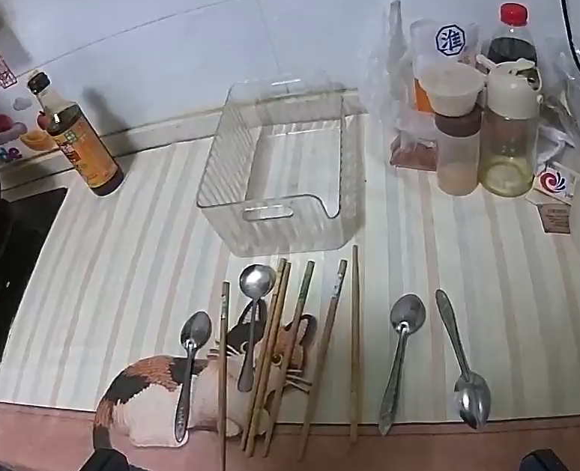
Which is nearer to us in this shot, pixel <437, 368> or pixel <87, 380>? pixel <437, 368>
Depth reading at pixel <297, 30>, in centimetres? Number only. 60.6
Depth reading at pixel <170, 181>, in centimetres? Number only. 71.7
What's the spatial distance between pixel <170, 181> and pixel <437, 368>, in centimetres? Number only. 49.2
